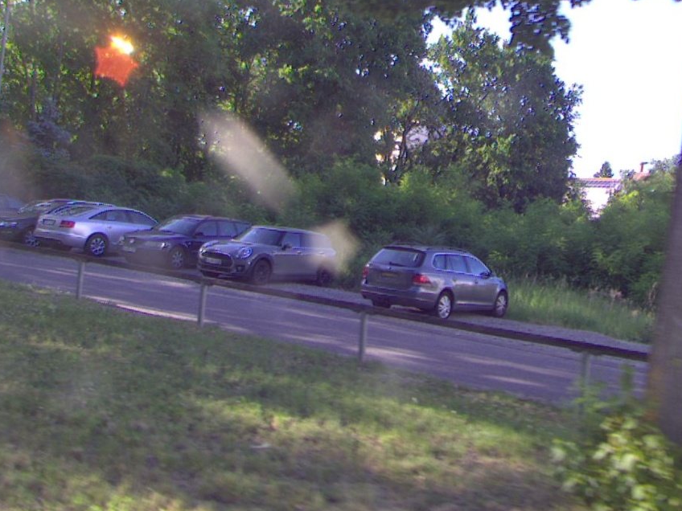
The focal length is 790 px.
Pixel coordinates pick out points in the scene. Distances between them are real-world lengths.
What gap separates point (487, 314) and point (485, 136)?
183 ft

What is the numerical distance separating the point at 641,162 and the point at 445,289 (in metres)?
12.4

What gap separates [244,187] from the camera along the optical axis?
31.8 m

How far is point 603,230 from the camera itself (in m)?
27.5

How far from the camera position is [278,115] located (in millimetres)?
54132

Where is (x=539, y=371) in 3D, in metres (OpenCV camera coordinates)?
(2.78, 1.56, 10.83)

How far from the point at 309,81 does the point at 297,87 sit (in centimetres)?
241

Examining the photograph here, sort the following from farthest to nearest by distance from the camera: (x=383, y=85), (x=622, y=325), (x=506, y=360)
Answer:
(x=383, y=85) > (x=622, y=325) > (x=506, y=360)

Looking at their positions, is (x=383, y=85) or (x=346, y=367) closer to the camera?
(x=346, y=367)

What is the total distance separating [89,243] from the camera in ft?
75.7

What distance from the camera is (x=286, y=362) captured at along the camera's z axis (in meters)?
8.18

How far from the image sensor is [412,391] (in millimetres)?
7584

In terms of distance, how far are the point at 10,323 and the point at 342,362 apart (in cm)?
360

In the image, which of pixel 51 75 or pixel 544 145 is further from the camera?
pixel 544 145

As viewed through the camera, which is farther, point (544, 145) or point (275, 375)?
point (544, 145)

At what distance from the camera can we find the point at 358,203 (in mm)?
29540

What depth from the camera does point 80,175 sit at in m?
36.1

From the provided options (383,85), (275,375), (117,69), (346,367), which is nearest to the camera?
(275,375)

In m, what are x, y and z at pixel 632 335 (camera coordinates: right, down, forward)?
(6.53, 1.72, 17.17)

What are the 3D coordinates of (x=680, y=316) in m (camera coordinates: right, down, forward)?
(1.86, 0.32, 4.17)

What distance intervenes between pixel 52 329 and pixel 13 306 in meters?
1.51

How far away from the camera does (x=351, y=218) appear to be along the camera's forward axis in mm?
29088

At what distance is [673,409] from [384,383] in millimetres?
3978
